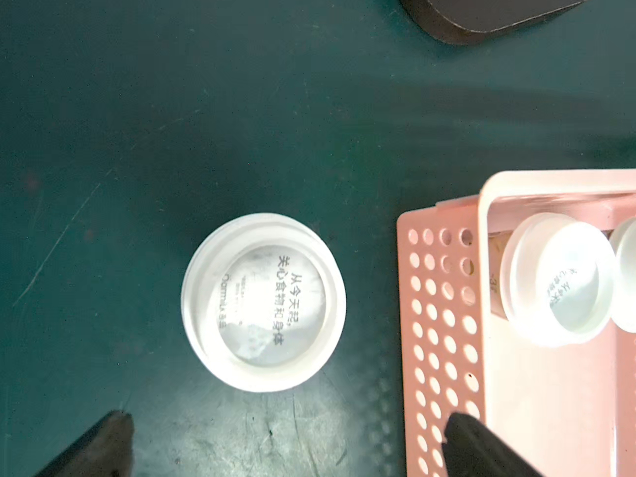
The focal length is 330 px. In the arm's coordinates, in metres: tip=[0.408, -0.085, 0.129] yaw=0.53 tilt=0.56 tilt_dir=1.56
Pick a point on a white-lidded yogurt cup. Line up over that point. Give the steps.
White-lidded yogurt cup: pixel (263, 301)
Spot straight below the gripper: (257, 376)
Gap right in the image ≈ 0.004 m
Gap up in the image ≈ 0.028 m
Image right, in the arm's axes = (cos(yaw), sin(yaw)) = (cos(0.53), sin(0.53)) = (0.863, 0.506)
Image up, in the arm's axes = (-sin(yaw), cos(yaw)) = (-0.506, 0.863)
Move = gap right × image right + gap up × image up = 0.004 × (0.863, 0.506) + 0.028 × (-0.506, 0.863) = (-0.011, 0.026) m
New position = tip + move = (0.408, -0.085) + (-0.011, 0.026) = (0.397, -0.059) m
Length of the move = √((-0.011)² + 0.026²) = 0.028 m
Lined up to begin with (within 0.02 m)? 0.028 ≥ 0.02, so no
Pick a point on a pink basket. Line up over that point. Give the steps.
Pink basket: pixel (627, 414)
Spot straight below the gripper: (257, 376)
Gap right in the image ≈ 0.358 m
Gap up in the image ≈ -0.093 m
Image right, in the arm's axes = (cos(yaw), sin(yaw)) = (cos(0.53), sin(0.53)) = (0.863, 0.506)
Image up, in the arm's axes = (-sin(yaw), cos(yaw)) = (-0.506, 0.863)
Move = gap right × image right + gap up × image up = 0.358 × (0.863, 0.506) + (-0.093) × (-0.506, 0.863) = (0.356, 0.101) m
New position = tip + move = (0.408, -0.085) + (0.356, 0.101) = (0.764, 0.016) m
Length of the move = √(0.356² + 0.101²) = 0.370 m
Lined up to begin with (within 0.02 m)? 0.370 ≥ 0.02, so no
